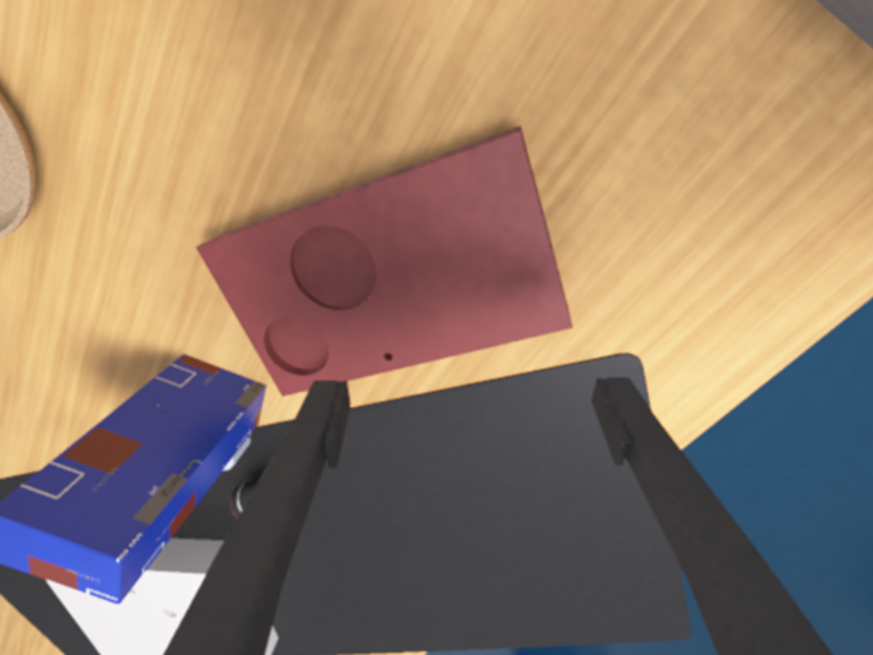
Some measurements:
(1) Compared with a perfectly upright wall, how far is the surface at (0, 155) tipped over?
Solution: ~90 deg.
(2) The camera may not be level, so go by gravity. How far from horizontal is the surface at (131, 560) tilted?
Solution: ~90 deg.
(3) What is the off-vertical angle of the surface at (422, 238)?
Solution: ~90 deg.
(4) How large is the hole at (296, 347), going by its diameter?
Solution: ~37 mm.
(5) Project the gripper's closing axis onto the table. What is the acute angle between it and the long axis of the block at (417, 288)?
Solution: ~19 deg.
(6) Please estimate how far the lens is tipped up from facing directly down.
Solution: ~29 deg.
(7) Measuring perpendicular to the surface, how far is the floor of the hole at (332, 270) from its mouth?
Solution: ~4 mm.
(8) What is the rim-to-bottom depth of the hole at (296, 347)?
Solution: ~7 mm.
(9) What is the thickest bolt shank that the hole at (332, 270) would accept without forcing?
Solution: ~44 mm.
